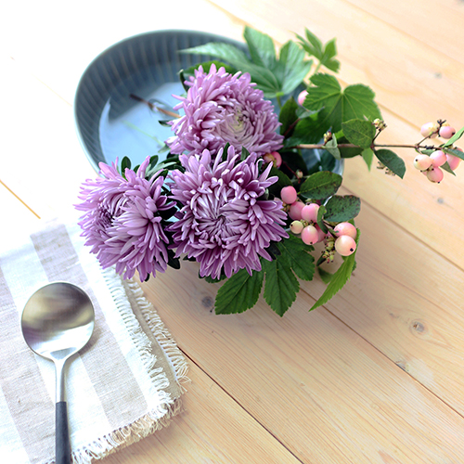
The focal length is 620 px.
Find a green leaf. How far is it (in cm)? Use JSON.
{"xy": [240, 64], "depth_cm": 54.2}
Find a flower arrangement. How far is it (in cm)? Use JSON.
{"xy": [251, 174], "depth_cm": 41.4}
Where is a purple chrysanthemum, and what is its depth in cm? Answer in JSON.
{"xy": [225, 212], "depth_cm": 41.6}
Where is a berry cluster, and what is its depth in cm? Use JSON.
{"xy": [314, 230], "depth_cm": 42.6}
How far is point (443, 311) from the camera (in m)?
0.531
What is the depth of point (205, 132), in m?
0.441
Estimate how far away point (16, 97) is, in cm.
60.6
